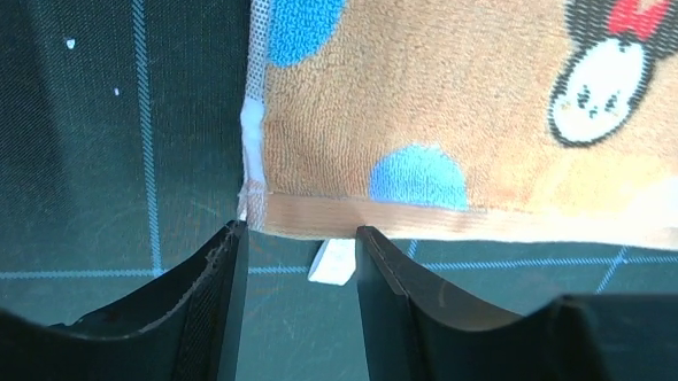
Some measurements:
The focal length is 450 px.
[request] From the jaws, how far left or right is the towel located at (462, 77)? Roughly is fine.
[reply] Right by 0.05 meters
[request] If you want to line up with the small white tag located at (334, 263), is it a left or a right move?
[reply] Right
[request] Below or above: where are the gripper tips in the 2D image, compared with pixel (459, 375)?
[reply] Above
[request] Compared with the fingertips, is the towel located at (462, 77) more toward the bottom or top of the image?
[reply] Top
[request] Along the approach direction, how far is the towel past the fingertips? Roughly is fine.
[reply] 0.04 meters
